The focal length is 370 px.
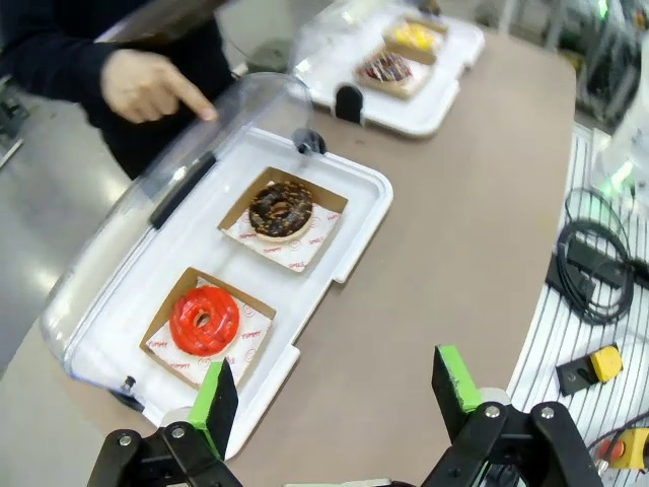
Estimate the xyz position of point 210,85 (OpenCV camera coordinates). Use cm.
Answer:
(-23.2, -33.2, 67.7)

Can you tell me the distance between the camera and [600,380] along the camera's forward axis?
48.2cm

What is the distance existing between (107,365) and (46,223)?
195.4 centimetres

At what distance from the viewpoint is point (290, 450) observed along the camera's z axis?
0.39 meters

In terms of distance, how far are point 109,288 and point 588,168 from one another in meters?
0.99

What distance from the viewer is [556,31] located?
1.57 m

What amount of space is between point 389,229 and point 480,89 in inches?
15.94

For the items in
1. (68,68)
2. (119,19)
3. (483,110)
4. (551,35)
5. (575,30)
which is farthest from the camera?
(575,30)

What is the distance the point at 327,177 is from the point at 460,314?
11.15 inches

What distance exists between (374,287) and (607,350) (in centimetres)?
46.2

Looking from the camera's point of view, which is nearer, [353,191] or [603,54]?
[353,191]

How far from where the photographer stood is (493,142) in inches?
23.22

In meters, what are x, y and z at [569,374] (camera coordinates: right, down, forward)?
(0.424, 0.219, 0.508)

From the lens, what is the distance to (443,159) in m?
0.57

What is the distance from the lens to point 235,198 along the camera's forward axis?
555mm

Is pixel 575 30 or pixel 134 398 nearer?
pixel 134 398

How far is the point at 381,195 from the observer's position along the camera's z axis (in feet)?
1.70

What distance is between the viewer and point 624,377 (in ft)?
1.64

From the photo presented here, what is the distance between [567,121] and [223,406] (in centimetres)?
80.4

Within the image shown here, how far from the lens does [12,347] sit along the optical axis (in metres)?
1.41

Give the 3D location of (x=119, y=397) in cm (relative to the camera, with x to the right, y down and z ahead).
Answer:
(-24.2, 17.6, 36.2)

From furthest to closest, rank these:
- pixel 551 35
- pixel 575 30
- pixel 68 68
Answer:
pixel 575 30 → pixel 551 35 → pixel 68 68

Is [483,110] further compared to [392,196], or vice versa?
[483,110]
